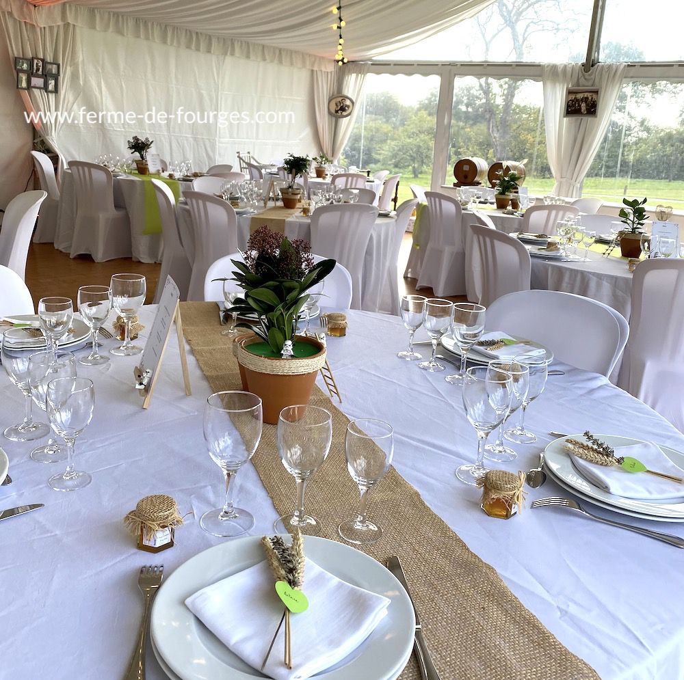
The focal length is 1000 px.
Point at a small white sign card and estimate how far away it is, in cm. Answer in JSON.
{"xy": [161, 343], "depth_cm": 173.9}
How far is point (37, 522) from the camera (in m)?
1.44
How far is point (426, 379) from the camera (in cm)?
197.4
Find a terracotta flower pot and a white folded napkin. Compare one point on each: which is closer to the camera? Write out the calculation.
Terracotta flower pot: at (280, 376), depth ≈ 168.0 cm
White folded napkin: at (507, 348), depth ≈ 207.8 cm
Comparison: 168.0 < 207.8
Closer: terracotta flower pot
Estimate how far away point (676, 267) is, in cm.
298.0
